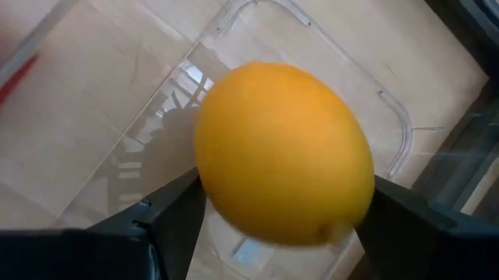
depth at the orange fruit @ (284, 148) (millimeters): 69
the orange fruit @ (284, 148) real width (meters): 0.055
